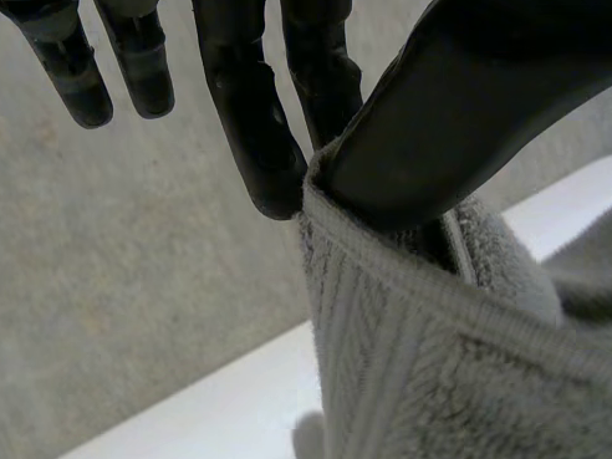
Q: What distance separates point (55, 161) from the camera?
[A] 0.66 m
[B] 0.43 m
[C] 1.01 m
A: [A] 0.66 m
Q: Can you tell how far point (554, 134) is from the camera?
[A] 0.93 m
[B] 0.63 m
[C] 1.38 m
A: [A] 0.93 m
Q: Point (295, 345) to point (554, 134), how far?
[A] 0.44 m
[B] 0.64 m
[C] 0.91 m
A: [B] 0.64 m
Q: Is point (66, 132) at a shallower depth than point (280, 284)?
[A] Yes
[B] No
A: [A] Yes
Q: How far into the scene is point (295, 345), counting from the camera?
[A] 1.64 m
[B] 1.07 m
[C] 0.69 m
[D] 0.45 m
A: [C] 0.69 m
